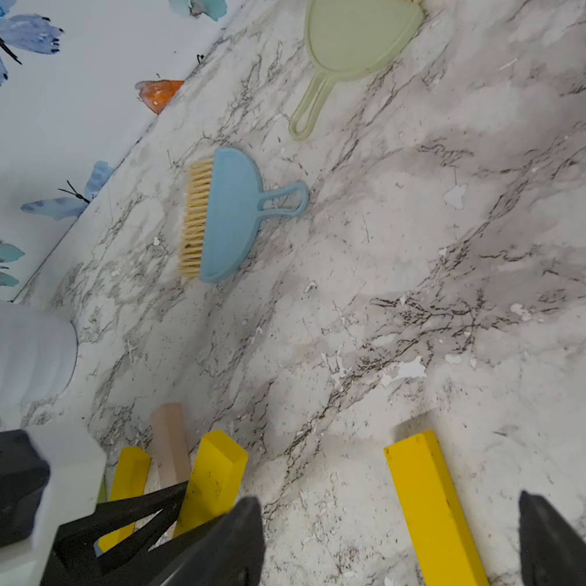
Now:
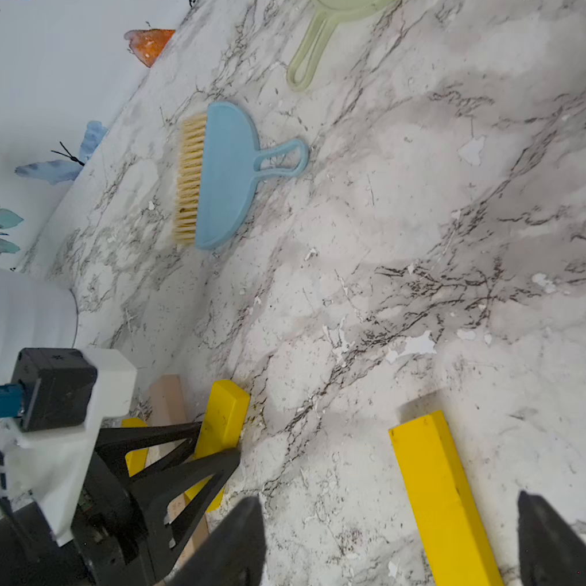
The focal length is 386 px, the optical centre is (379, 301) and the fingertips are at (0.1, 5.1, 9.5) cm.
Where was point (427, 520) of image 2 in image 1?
[421, 534]
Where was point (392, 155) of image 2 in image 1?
[385, 199]
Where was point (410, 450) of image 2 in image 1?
[404, 468]
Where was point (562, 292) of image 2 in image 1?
[536, 320]
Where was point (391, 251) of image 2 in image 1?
[385, 283]
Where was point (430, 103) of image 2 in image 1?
[418, 154]
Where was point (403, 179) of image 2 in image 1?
[395, 220]
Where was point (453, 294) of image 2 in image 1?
[441, 323]
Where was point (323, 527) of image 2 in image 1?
[321, 547]
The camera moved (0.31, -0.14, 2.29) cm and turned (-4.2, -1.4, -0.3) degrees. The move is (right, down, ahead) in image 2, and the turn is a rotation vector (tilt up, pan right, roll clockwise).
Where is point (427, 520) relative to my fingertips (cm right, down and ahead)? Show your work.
Match in image 1: (421, 534)
Lens distortion: small, but non-square pixels can throw off triangulation
Depth by eye: about 19.9 cm
Right of the camera: about 2.5 cm
Down from the camera: about 10.5 cm
From the fingertips = (right, down, depth) - fingertips = (2.5, 10.5, 19.9) - (0.1, 5.1, 9.5) = (2.4, 5.4, 10.4) cm
Between the fingers? no
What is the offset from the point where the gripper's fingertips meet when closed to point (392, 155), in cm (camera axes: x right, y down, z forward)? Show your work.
Match in image 1: (385, 199)
Lens distortion: small, but non-square pixels can throw off triangulation
Depth by eye: about 24.7 cm
Right of the camera: about 0.8 cm
Down from the camera: about -8.7 cm
From the fingertips = (right, down, depth) - fingertips = (0.8, -8.7, 24.7) - (0.1, 5.1, 9.5) = (0.7, -13.8, 15.2) cm
Between the fingers? no
